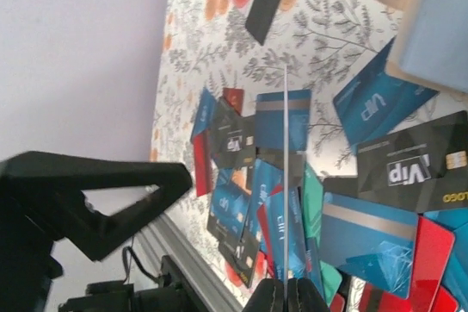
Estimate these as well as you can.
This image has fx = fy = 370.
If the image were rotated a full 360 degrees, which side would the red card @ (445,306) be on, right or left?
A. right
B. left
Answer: A
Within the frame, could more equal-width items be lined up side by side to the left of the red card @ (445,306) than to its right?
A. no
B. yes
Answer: B
